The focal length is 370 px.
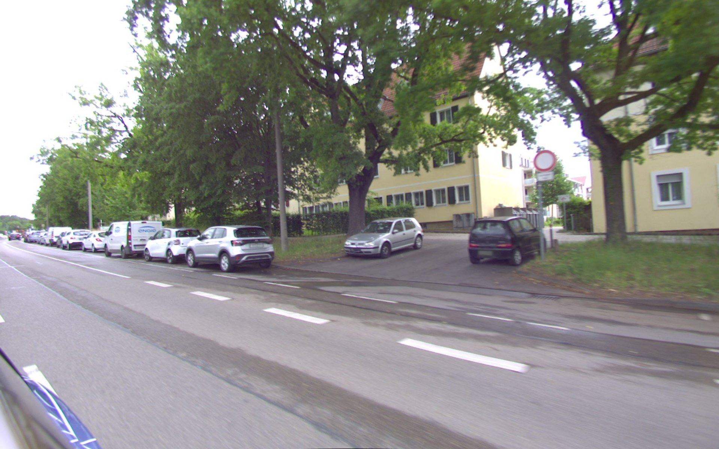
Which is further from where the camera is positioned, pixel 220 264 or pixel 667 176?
pixel 667 176

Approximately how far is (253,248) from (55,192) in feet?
181

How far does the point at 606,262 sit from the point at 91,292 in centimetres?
1256

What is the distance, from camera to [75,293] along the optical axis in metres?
9.68

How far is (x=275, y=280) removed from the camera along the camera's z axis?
11.1 metres

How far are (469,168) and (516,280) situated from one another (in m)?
18.7

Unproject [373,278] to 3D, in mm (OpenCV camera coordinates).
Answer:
(582, 1576, 10886)

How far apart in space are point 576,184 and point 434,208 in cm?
1902

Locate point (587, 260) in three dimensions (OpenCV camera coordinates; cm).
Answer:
(556, 86, 888)

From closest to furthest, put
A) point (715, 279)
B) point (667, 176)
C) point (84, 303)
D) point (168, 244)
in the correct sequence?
1. point (715, 279)
2. point (84, 303)
3. point (168, 244)
4. point (667, 176)

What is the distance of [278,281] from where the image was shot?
10795 mm

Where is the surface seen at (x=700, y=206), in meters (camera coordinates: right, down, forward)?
(16.59, -0.78, 17.87)

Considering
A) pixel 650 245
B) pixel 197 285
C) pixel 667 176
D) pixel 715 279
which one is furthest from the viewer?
pixel 667 176

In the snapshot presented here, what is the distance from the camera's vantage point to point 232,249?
12.4 m

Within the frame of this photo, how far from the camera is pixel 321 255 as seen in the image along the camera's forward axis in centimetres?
1530

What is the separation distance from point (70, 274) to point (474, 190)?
23342mm

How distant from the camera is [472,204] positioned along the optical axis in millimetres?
26728

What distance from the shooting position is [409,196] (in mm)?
30101

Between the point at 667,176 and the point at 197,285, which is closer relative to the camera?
the point at 197,285

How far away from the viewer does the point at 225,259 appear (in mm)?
12305

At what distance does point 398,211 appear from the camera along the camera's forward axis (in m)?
26.6

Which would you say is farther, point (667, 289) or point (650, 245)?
point (650, 245)

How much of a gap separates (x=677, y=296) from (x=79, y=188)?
61.7 m
